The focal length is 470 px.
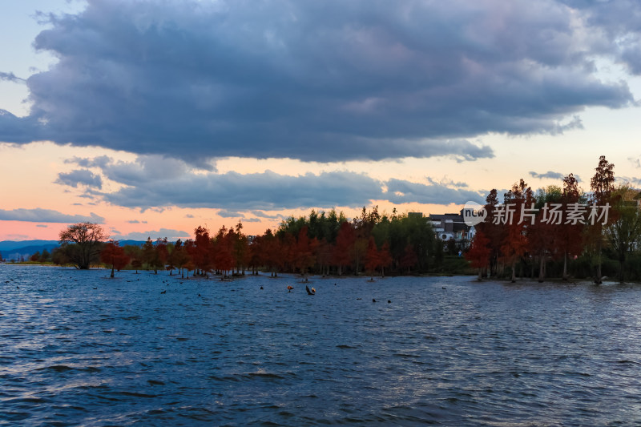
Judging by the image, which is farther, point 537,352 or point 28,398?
point 537,352

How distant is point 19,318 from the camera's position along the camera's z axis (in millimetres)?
54781

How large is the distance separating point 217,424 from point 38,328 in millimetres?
36308

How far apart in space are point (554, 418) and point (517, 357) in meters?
12.8

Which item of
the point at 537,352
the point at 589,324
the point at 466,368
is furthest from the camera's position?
the point at 589,324

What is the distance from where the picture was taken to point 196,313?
6128 centimetres

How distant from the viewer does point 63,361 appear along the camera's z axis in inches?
1185

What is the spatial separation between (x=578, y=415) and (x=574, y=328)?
1165 inches

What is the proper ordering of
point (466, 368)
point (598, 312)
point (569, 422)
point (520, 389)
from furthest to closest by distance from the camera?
1. point (598, 312)
2. point (466, 368)
3. point (520, 389)
4. point (569, 422)

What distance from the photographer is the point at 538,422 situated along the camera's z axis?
60.2 ft

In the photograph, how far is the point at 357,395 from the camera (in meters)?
22.3

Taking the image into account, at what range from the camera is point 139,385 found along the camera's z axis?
2395cm

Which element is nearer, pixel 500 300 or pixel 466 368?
pixel 466 368

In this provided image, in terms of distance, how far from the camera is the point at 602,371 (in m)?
27.5

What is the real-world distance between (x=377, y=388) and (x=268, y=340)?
669 inches

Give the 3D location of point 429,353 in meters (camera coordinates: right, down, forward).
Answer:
(7.56, 9.70, 32.69)

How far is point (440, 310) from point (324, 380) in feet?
140

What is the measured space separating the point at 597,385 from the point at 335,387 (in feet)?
44.2

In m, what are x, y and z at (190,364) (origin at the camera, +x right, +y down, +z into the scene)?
(-8.03, 9.29, 29.14)

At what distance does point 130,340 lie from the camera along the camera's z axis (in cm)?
3822

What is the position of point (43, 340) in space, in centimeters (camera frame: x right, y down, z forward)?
(-2271, 1039, 3878)

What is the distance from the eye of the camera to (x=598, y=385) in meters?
24.2
